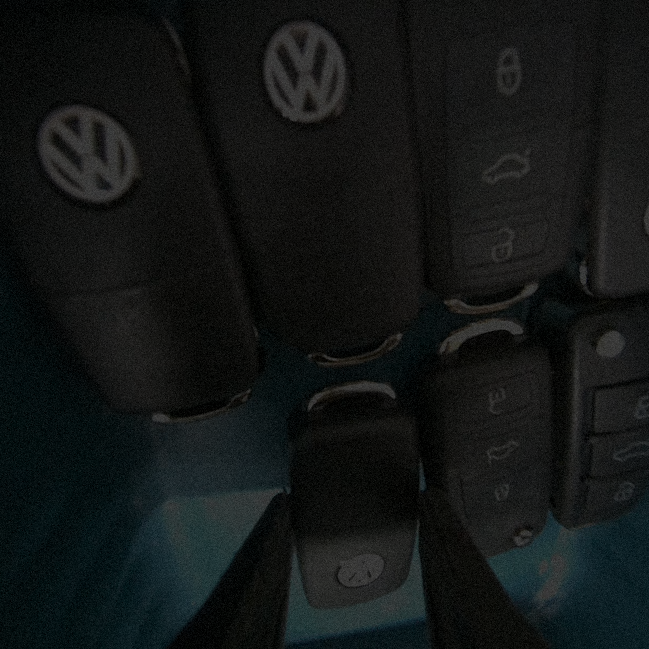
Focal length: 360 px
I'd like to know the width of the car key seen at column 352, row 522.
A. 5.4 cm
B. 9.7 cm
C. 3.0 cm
C
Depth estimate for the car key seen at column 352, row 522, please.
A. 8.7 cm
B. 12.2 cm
A
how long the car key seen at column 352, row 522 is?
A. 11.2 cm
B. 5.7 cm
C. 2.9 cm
B
